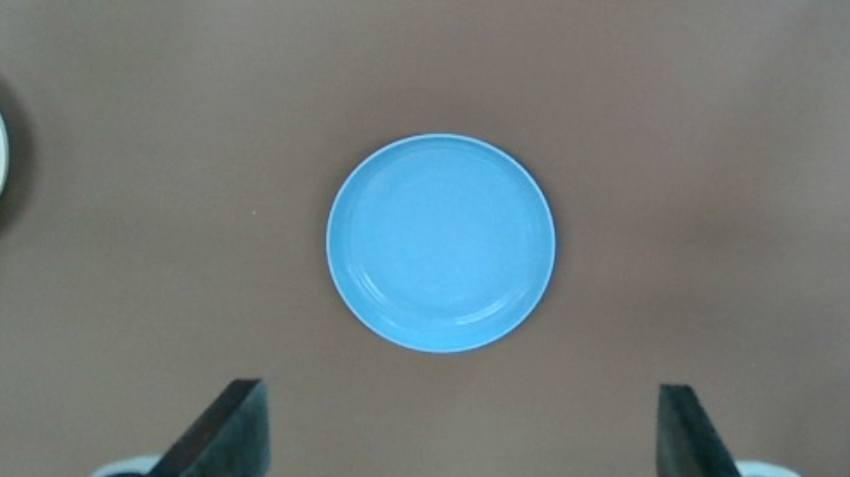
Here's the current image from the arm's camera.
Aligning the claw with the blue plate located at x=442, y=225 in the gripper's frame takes 48 mm left and 50 mm down.
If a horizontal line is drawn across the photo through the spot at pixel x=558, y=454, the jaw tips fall above it.
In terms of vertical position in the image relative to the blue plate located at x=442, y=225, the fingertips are further down.
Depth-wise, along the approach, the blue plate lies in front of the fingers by 430 mm.
